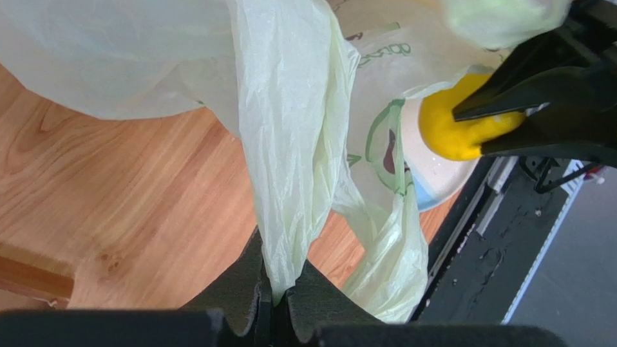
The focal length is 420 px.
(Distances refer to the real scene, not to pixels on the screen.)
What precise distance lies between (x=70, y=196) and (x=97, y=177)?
0.025 metres

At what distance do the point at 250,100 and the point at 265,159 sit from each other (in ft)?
0.046

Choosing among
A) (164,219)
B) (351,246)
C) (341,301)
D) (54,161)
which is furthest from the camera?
(351,246)

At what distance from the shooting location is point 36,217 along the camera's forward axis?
0.302 m

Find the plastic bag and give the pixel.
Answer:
(284, 93)

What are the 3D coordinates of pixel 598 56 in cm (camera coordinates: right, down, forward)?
(14.0, -5.7, 21.4)

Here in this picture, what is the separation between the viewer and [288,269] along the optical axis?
0.098 m

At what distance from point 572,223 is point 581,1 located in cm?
42.1

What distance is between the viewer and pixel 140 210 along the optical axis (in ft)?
1.105

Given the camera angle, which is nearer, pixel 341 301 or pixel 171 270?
pixel 341 301

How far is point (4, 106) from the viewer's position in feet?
0.950

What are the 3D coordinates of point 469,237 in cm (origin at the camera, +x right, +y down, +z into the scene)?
(18.9, 7.6, 50.5)

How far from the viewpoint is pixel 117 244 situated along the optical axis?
330 mm

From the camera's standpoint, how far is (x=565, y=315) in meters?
0.587

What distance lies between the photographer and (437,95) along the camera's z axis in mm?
321

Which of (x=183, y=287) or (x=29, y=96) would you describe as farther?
(x=183, y=287)

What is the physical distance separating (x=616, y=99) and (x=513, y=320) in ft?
1.358

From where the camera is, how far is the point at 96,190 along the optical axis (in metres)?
0.321
